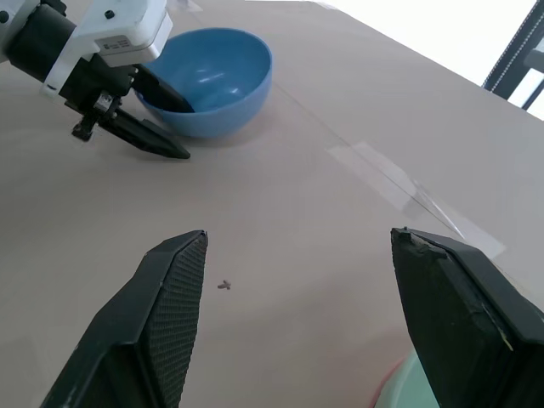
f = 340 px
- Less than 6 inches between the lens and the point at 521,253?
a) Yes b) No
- b
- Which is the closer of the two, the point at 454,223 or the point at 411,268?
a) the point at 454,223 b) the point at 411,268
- b
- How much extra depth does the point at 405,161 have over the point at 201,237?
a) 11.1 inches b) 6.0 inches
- a
